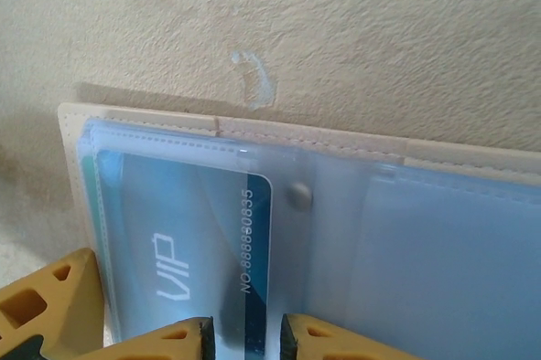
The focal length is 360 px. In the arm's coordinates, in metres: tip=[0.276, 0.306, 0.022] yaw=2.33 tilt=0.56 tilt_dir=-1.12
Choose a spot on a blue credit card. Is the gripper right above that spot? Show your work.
Blue credit card: at (186, 238)
Going straight down, the gripper lands at: (258, 320)
Error right in the picture ≈ -0.020 m
Error up in the picture ≈ 0.021 m
Picture right, in the arm's axes = (cos(yaw), sin(yaw)) = (cos(2.33), sin(2.33)) = (-0.688, 0.725)
Picture up, in the arm's axes = (-sin(yaw), cos(yaw)) = (-0.725, -0.688)
Move = error right × picture right + error up × picture up = -0.020 × (-0.688, 0.725) + 0.021 × (-0.725, -0.688) = (-0.001, -0.029) m
New position = tip + move = (0.276, 0.306) + (-0.001, -0.029) = (0.275, 0.277) m
Distance to move = √((-0.001)² + (-0.029)²) = 0.029 m
Lined up (within 0.02 m)? 0.029 ≥ 0.02, so no
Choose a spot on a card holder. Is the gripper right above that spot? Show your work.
Card holder: at (419, 259)
Going straight down, the gripper lands at: (258, 320)
Error right in the picture ≈ 0.037 m
Error up in the picture ≈ 0.026 m
Picture right, in the arm's axes = (cos(yaw), sin(yaw)) = (cos(2.33), sin(2.33)) = (-0.688, 0.725)
Picture up, in the arm's axes = (-sin(yaw), cos(yaw)) = (-0.725, -0.688)
Move = error right × picture right + error up × picture up = 0.037 × (-0.688, 0.725) + 0.026 × (-0.725, -0.688) = (-0.044, 0.009) m
New position = tip + move = (0.276, 0.306) + (-0.044, 0.009) = (0.232, 0.315) m
Distance to move = √((-0.044)² + 0.009²) = 0.045 m
Lined up (within 0.02 m)? 0.045 ≥ 0.02, so no
